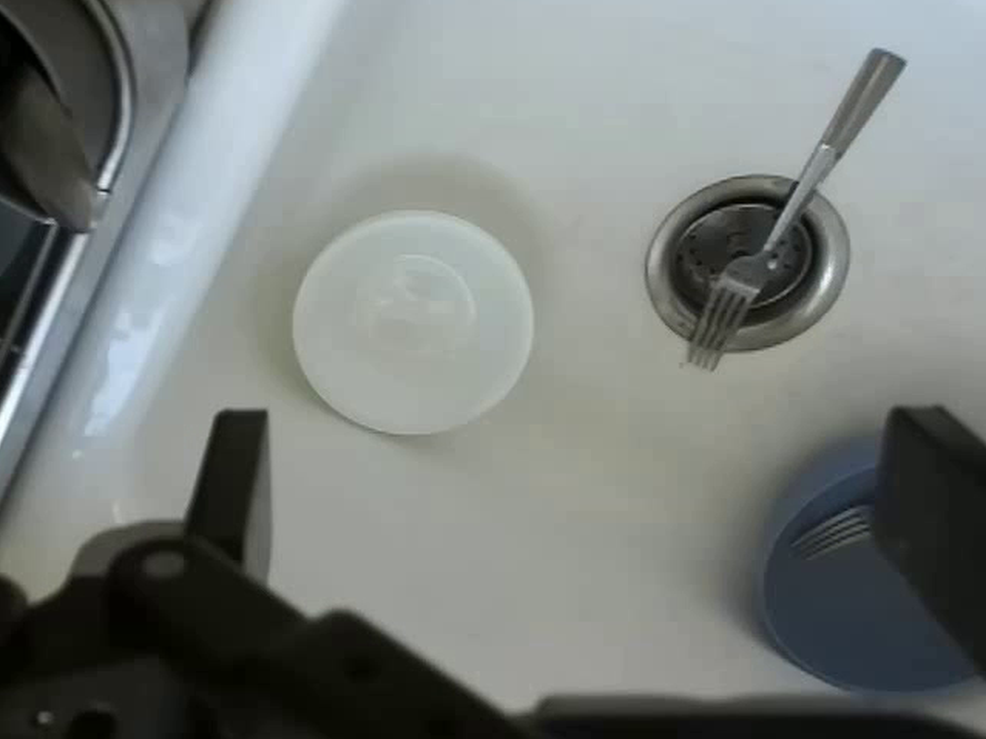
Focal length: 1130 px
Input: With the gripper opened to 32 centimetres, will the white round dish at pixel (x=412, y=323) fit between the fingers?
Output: yes
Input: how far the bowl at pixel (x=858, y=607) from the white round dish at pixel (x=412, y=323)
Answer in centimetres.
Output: about 33.3 centimetres
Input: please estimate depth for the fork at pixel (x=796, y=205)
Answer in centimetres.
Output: about 64.0 centimetres
